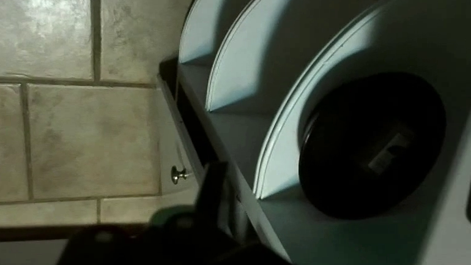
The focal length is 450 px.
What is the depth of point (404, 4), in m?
0.488
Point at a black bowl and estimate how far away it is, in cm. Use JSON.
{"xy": [370, 145], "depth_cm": 51.1}
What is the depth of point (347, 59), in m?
0.493
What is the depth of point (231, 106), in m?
0.766
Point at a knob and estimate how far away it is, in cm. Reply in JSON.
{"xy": [178, 174], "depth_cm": 69.6}
